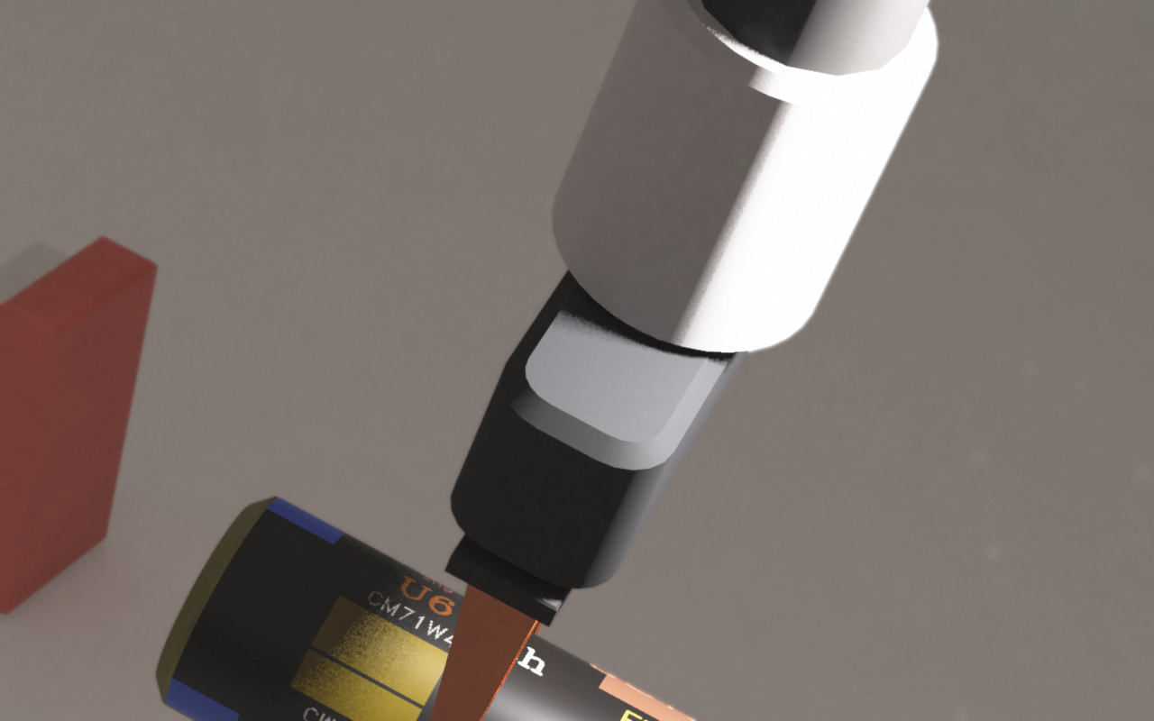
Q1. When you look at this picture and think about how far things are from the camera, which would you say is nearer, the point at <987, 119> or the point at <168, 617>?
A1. the point at <168, 617>

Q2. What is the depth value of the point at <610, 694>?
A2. 0.891m

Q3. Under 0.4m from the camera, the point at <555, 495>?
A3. no

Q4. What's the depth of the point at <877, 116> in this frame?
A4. 0.742m

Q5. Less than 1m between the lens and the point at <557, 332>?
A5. yes

